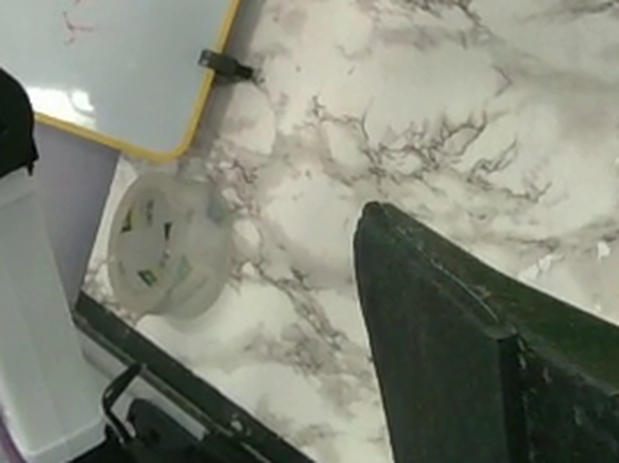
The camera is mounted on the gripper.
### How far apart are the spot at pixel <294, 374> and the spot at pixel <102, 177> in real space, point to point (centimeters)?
It comes to 34.9 centimeters.

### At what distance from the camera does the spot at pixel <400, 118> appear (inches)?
About 22.5 inches from the camera.

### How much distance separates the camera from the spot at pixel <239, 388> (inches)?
It's roughly 25.4 inches from the lens.

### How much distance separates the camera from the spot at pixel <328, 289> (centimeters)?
Its depth is about 59.5 centimeters.

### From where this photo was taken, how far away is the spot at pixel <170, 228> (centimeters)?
About 67.8 centimeters.

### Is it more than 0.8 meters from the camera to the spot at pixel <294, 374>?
No.

